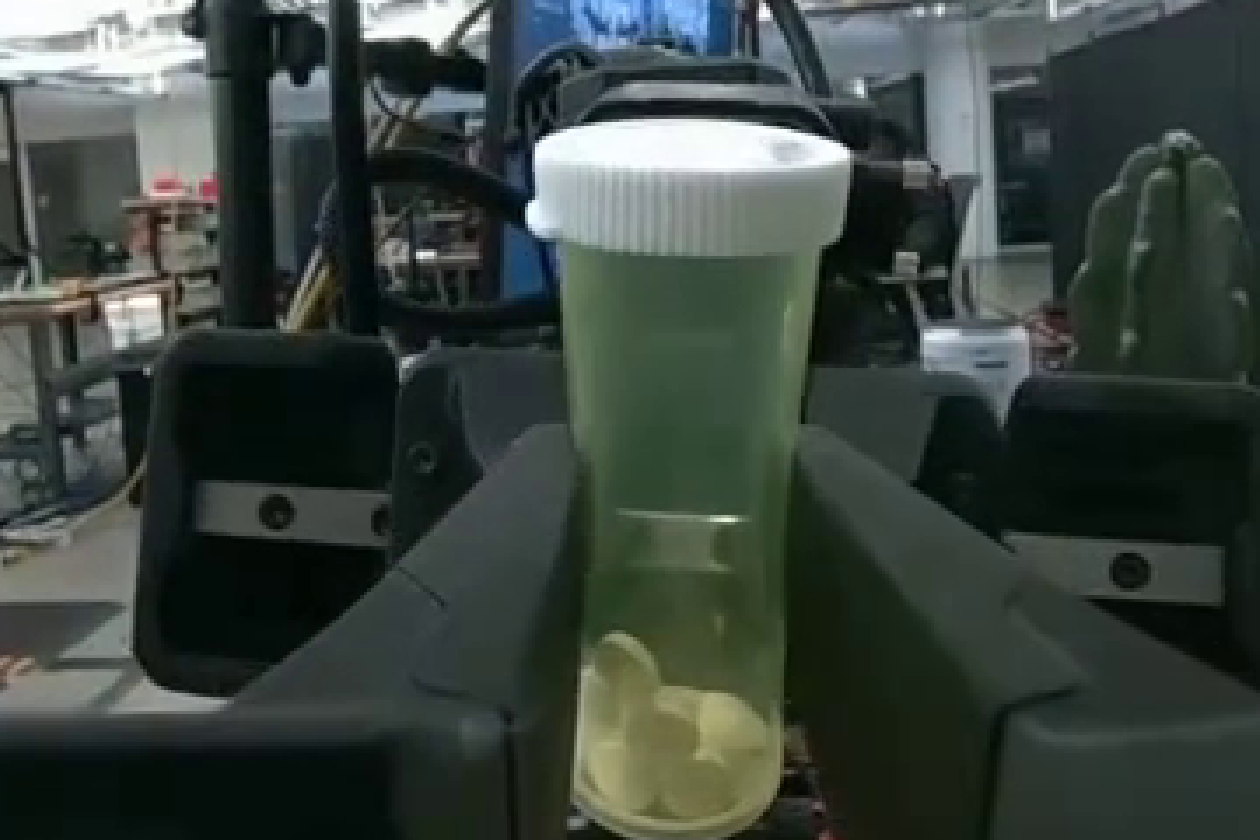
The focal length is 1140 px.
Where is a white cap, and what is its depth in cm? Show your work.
Position in the image: (656, 187)
Edge pixels: (537, 187), (848, 187)
Apparent size = 848 − 537 = 311 px
Real size ≈ 2.4 cm
Depth = focal length × real size ÷ apparent size = 1140 × 2.4 ÷ 311 = 8.8 cm
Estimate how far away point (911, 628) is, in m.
0.071
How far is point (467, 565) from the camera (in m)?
0.075
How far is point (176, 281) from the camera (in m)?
4.607
